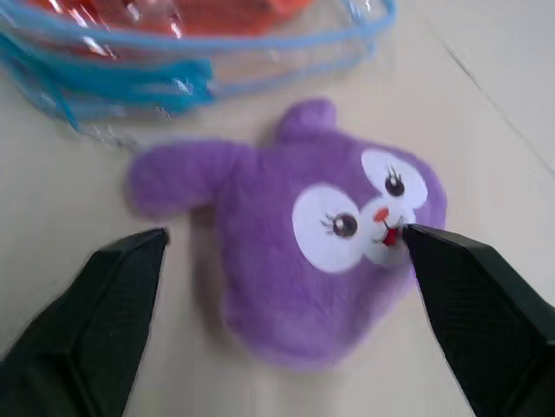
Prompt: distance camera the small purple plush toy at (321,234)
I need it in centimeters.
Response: 11cm

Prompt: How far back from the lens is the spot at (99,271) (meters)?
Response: 0.07m

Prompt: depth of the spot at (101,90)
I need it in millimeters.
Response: 132mm

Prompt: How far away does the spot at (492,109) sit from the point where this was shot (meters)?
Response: 0.23m

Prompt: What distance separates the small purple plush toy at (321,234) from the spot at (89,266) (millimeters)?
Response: 64mm

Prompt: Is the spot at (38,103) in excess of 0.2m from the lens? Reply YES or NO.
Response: NO

